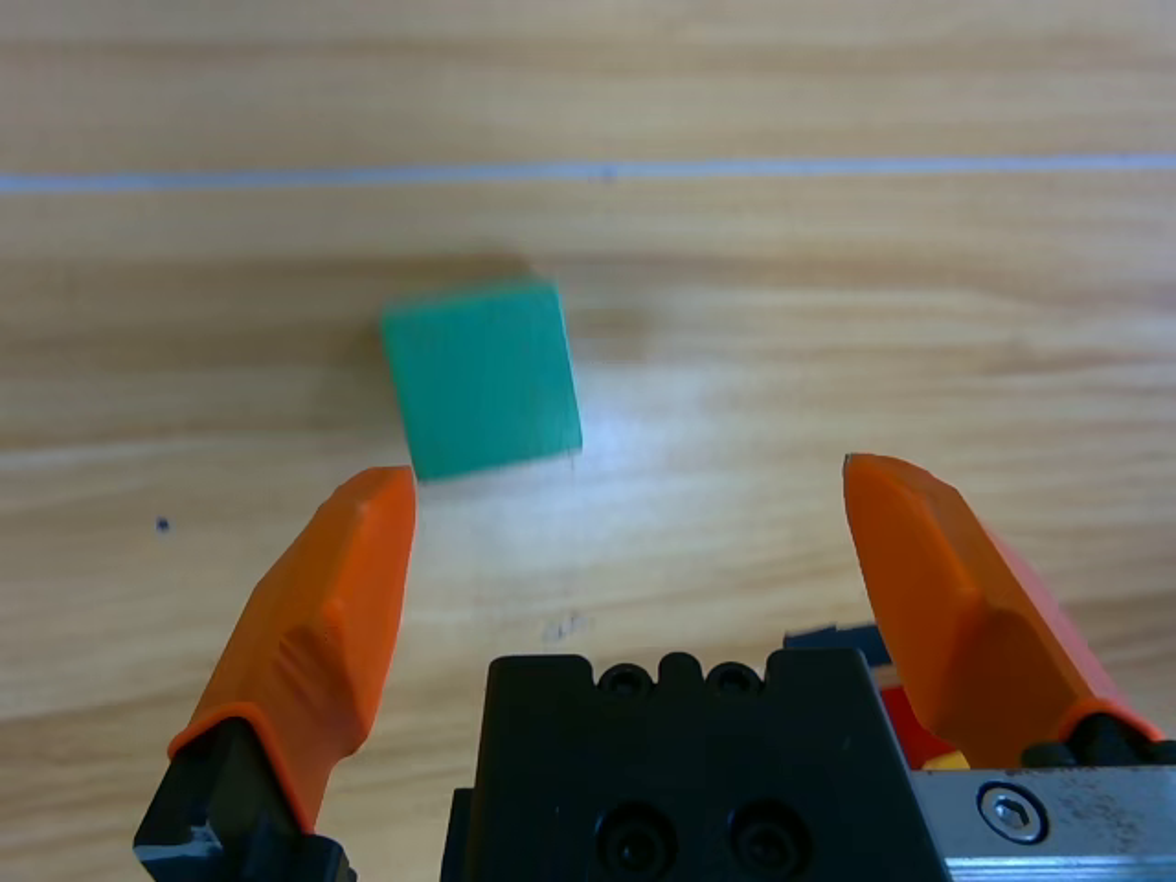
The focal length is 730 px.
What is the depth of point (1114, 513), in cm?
26.7
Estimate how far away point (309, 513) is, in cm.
20.6
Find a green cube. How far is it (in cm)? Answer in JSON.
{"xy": [482, 377], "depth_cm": 16.4}
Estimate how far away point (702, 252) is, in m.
0.21
